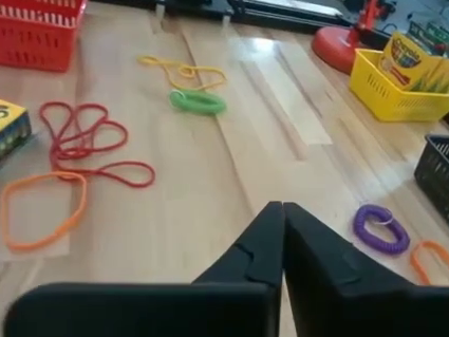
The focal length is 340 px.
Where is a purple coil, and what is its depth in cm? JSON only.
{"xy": [381, 228], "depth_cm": 32.2}
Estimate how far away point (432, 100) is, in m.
0.470
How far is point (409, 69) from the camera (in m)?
0.461
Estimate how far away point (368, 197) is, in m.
0.353
